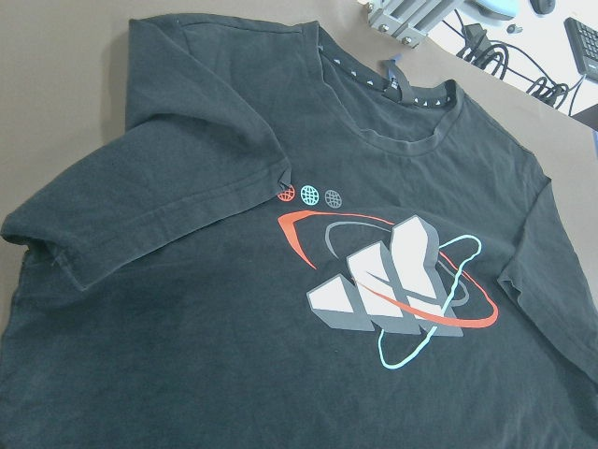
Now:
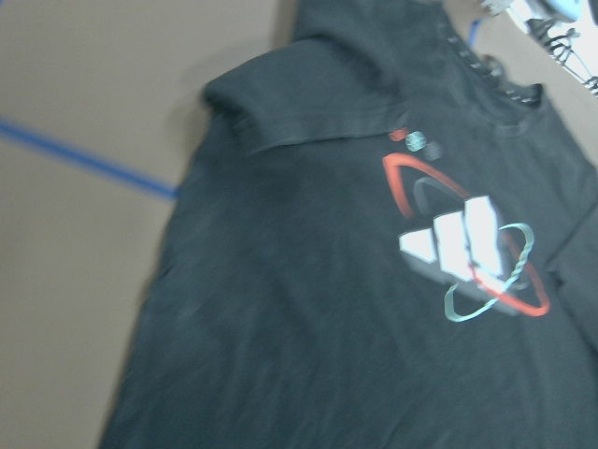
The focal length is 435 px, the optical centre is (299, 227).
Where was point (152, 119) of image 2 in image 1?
out of view
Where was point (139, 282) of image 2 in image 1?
out of view
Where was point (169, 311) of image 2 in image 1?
out of view
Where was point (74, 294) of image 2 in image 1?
out of view
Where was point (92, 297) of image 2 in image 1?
out of view
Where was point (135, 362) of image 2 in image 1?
out of view
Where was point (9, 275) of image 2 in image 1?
out of view
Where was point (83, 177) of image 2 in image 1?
out of view
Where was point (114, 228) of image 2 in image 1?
out of view
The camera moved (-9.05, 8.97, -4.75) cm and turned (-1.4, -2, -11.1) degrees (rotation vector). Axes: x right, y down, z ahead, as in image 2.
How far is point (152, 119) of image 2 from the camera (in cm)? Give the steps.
Match in image 1: out of view, so can't triangulate
Depth by eye: about 28.6 cm
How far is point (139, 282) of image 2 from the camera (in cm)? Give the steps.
Match in image 1: out of view, so can't triangulate
Depth by eye: about 26.6 cm
